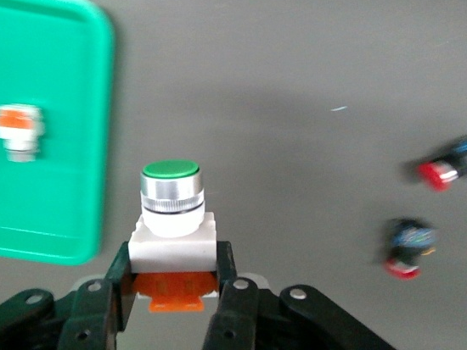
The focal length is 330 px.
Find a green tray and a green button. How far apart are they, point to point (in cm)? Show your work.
Green tray: pixel (3, 44), depth: about 35.6 cm
Green button: pixel (173, 168), depth: about 14.9 cm
Difference in the image plane: about 23.6 cm
Depth difference = 35.6 - 14.9 = 20.7 cm
Distance = sqrt(difference in the image plane^2 + depth difference^2) = sqrt(23.6^2 + 20.7^2) = 31.4 cm
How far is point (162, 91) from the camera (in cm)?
37.6
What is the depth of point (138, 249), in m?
0.141
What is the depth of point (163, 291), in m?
0.142
